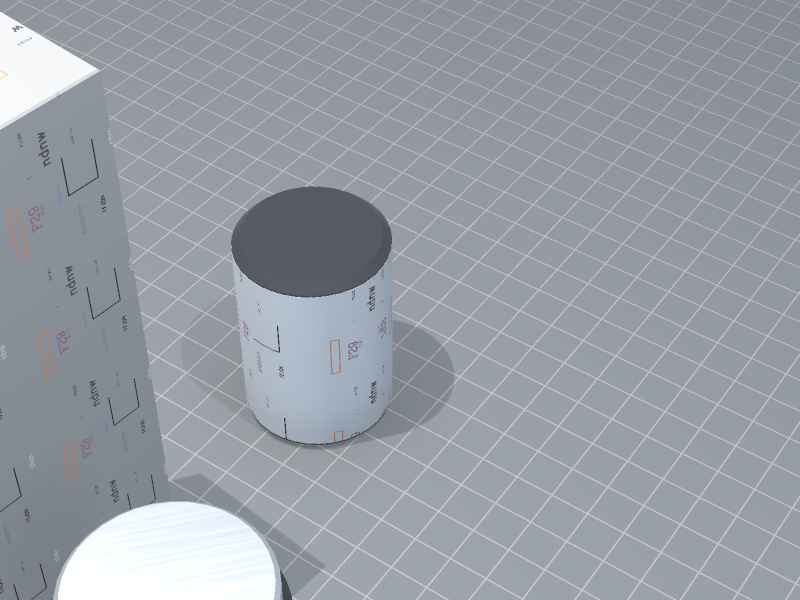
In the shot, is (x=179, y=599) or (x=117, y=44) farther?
(x=117, y=44)

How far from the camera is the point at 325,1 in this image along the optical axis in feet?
3.390

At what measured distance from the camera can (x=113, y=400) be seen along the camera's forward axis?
0.604 m

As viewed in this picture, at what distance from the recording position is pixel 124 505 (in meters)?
0.645

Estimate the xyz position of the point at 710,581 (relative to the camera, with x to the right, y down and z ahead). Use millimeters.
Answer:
(141, 128, 700)

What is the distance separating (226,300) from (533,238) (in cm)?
17.6

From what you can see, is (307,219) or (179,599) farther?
(307,219)

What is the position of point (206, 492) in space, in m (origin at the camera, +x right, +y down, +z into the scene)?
(-0.093, 0.092, 0.736)

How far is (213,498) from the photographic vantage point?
28.89 inches

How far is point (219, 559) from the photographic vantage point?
55.7cm

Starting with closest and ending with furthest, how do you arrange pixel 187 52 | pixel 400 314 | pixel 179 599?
pixel 179 599
pixel 400 314
pixel 187 52

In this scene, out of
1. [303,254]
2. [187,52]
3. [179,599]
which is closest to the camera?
[179,599]

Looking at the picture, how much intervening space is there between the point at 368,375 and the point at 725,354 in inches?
7.77

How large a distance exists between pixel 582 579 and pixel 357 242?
7.27 inches

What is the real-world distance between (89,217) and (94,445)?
0.361ft

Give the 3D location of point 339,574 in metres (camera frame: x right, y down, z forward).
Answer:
(-0.028, 0.125, 0.703)

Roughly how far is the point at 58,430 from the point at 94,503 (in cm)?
5.4

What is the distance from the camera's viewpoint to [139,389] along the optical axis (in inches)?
24.16

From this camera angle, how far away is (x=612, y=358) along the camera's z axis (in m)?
0.799

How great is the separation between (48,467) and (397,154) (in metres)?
0.384

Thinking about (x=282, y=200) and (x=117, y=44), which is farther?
(x=117, y=44)

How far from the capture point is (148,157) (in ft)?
3.005

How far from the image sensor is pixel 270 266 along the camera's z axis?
688 mm
